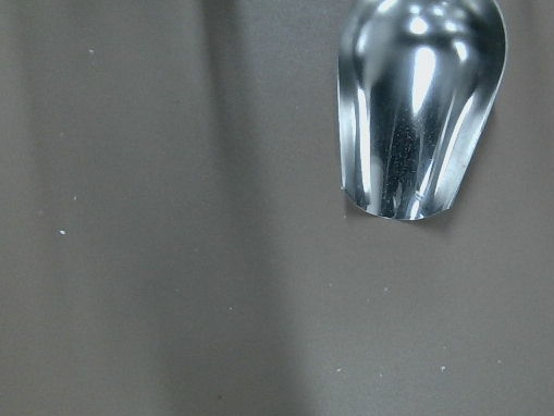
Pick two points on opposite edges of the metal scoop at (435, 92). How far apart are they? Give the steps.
Physical size ≈ 9.4 cm
Edges: (339, 92), (495, 92)
Apparent size = 495 - 339 = 156 px
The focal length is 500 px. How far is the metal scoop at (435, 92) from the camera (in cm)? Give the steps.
Depth = focal length * physical size / apparent size = 500 * 9.4 / 156 = 30.1 cm
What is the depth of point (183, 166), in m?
0.327
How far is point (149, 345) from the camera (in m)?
0.327
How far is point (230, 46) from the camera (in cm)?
32.8
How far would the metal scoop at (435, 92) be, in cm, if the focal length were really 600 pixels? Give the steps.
Depth = focal length * physical size / apparent size = 600 * 9.4 / 156 = 36.2 cm
